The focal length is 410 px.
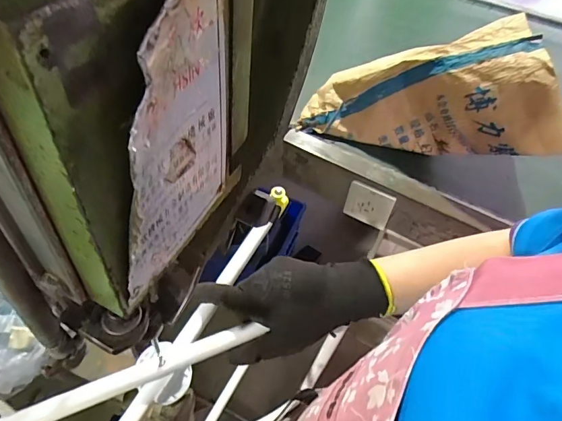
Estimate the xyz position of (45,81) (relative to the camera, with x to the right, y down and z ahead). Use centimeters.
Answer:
(-4.9, -2.7, 8.0)

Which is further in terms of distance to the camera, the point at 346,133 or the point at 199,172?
the point at 346,133

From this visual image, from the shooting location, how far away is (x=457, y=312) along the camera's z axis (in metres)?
0.218

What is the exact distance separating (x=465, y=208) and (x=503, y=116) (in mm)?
167

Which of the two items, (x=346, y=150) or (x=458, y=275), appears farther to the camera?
(x=346, y=150)

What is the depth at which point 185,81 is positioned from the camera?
125mm

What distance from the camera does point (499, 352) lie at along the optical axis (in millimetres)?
192

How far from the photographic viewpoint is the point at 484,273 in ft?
0.757

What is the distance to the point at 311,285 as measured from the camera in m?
0.372

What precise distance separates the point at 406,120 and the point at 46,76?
809mm

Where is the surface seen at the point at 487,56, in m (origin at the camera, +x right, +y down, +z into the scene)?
(0.355, -0.265, 0.703)

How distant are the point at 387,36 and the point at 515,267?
1.576m

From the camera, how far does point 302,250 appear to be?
5.644ft

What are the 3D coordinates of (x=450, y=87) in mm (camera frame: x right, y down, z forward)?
(305, -224, 737)

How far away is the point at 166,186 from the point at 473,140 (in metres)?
0.762

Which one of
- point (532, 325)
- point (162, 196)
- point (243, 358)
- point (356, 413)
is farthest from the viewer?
point (243, 358)

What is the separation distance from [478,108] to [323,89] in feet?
1.023

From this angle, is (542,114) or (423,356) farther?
(542,114)

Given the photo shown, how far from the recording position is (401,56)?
82.3 centimetres

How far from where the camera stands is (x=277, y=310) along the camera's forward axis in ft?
1.184

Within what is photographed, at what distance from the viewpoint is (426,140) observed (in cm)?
82.9

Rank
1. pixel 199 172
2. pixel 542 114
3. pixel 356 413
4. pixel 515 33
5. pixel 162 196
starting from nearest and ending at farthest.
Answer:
1. pixel 162 196
2. pixel 199 172
3. pixel 356 413
4. pixel 542 114
5. pixel 515 33

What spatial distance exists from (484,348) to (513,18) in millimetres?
786
